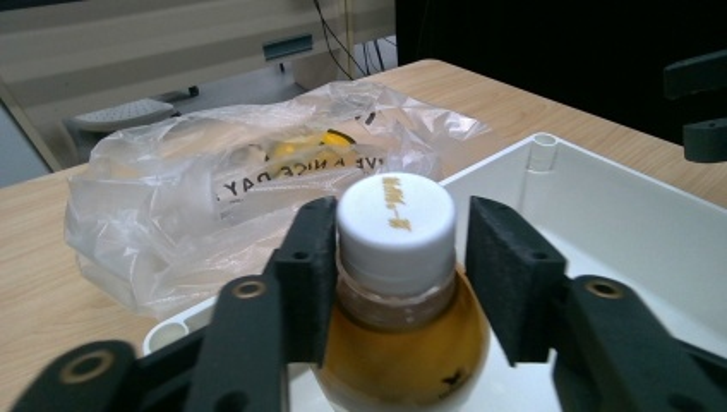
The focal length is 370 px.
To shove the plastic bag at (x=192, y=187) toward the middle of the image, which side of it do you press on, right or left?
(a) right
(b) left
b
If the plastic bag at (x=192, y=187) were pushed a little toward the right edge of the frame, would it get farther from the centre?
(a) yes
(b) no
b
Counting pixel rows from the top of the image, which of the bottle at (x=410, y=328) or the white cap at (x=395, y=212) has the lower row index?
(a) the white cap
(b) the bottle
a
